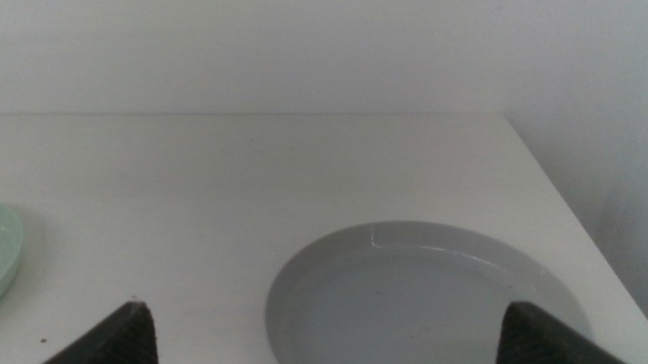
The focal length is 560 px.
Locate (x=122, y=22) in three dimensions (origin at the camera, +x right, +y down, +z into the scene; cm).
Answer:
(-20.7, -16.3, 57.0)

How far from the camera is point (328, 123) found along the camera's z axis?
61.7 cm

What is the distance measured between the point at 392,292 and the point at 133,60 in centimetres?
38.9

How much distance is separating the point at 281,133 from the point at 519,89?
10.31 inches

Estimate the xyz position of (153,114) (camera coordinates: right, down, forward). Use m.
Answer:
(-0.192, -0.076, 0.621)

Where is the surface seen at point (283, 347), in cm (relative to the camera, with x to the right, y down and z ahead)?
(-2.3, 9.5, 31.8)

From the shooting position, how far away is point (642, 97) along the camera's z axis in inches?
24.08

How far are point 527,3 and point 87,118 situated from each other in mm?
478

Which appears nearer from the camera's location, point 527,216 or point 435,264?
point 435,264

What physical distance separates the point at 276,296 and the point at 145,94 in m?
0.35

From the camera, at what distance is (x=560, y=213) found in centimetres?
46.4

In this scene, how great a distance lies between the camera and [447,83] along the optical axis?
61.9 cm

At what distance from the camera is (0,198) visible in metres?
0.46

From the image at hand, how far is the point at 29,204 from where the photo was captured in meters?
0.45

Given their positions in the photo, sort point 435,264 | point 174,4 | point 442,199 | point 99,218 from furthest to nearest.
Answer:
point 174,4, point 442,199, point 99,218, point 435,264

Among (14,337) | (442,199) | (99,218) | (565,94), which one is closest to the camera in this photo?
(14,337)

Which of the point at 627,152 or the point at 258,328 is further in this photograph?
the point at 627,152

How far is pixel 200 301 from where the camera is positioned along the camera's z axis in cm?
35.6

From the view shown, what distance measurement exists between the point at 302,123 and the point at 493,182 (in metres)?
0.21

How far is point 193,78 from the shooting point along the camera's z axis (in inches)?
23.71

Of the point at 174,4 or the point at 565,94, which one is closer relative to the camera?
the point at 174,4

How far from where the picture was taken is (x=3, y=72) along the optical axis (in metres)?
0.59

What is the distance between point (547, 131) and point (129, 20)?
0.47m
